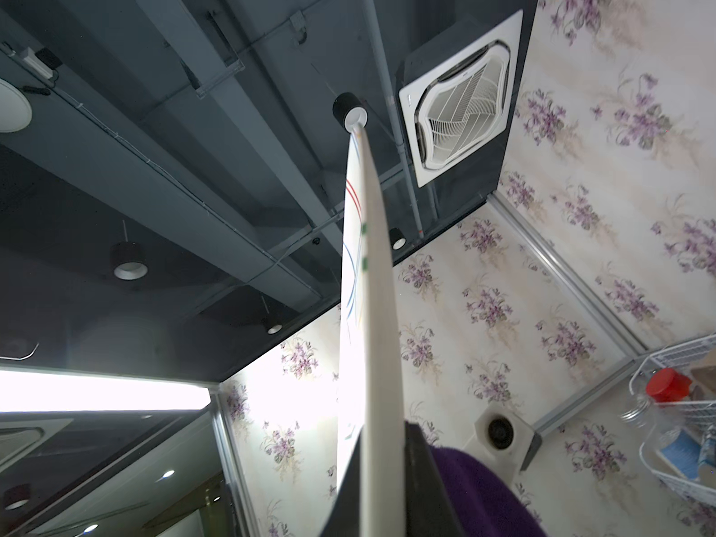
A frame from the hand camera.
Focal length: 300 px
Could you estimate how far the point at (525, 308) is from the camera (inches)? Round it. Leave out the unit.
31
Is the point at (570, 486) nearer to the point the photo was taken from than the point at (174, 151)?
yes
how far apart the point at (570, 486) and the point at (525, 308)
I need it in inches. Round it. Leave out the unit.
15
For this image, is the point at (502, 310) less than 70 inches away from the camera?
yes
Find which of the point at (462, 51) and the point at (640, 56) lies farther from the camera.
point at (462, 51)
